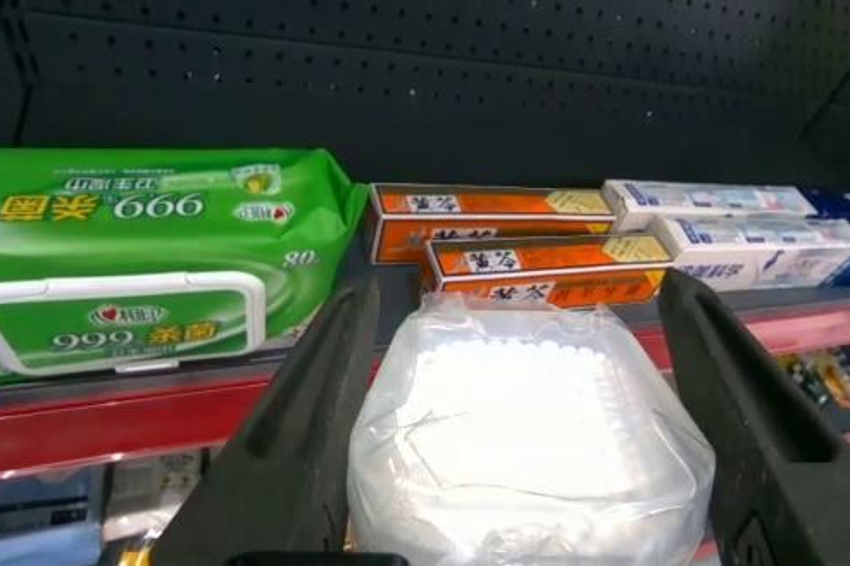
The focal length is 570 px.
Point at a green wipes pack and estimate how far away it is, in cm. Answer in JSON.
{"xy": [119, 259], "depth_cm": 23.7}
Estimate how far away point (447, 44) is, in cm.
52.6
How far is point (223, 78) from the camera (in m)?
0.49
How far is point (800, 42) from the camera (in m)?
0.65
